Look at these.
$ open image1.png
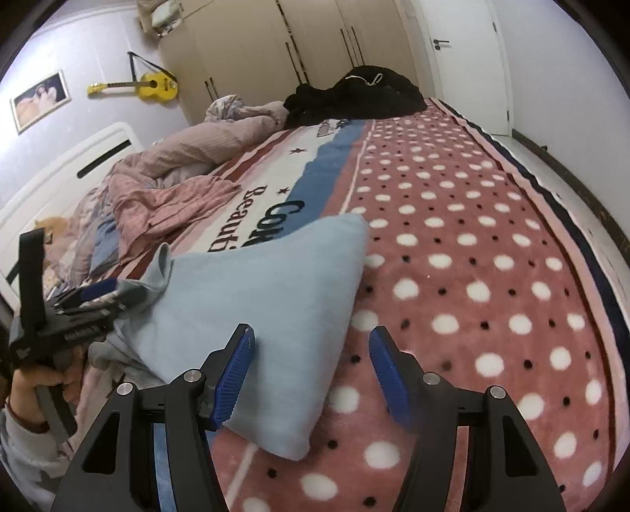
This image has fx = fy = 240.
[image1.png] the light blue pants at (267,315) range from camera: 145 mm
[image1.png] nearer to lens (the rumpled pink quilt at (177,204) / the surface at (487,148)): The surface at (487,148)
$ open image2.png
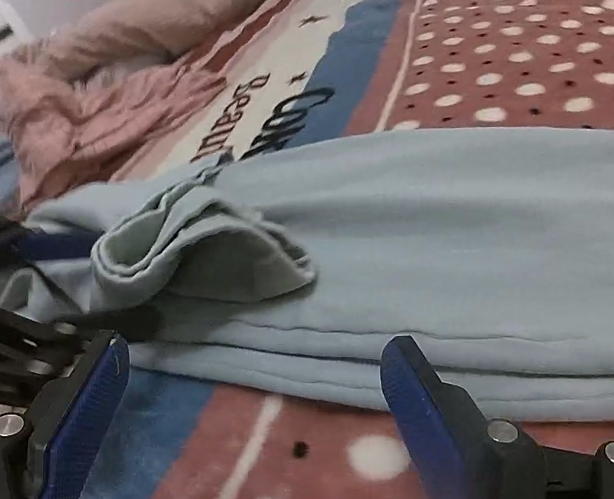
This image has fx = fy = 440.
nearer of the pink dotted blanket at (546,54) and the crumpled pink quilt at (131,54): The pink dotted blanket
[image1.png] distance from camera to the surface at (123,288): 189 mm
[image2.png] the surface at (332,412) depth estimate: 157 mm
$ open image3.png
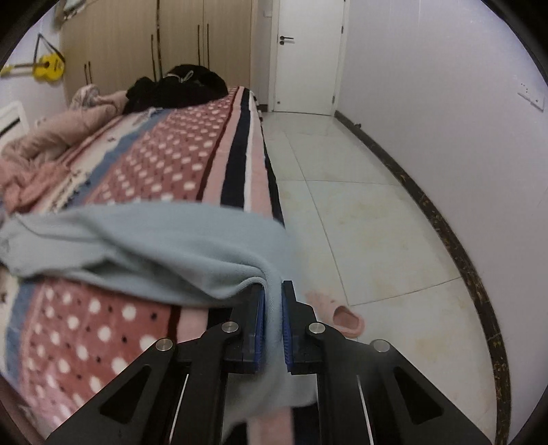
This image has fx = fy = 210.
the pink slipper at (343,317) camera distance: 643 mm
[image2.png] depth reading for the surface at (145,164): 449 mm
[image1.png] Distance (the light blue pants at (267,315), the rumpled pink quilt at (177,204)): 453 mm
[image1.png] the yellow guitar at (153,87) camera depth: 1367 mm
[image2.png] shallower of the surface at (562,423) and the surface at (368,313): The surface at (562,423)
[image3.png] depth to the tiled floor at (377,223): 1041 mm
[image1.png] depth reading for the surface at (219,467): 113 mm
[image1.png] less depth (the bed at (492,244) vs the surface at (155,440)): The surface at (155,440)
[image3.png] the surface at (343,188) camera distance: 1239 mm
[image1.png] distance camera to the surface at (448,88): 1540 mm
